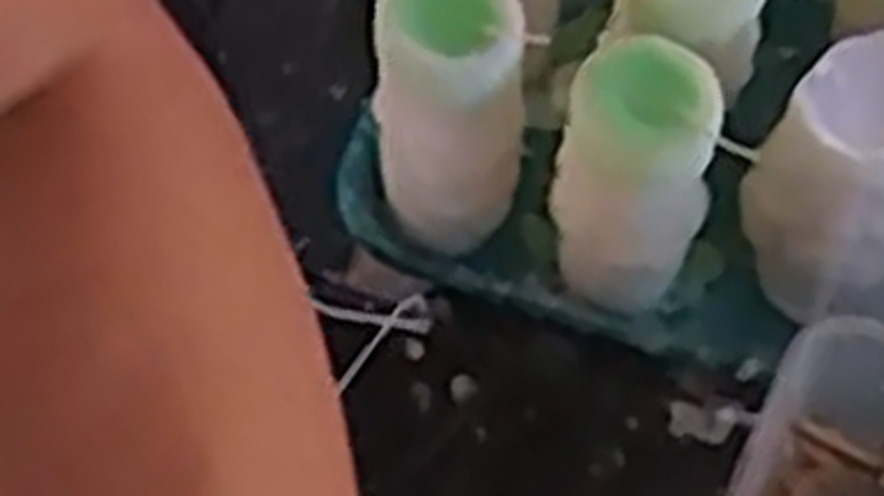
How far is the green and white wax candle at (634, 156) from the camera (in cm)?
65.4
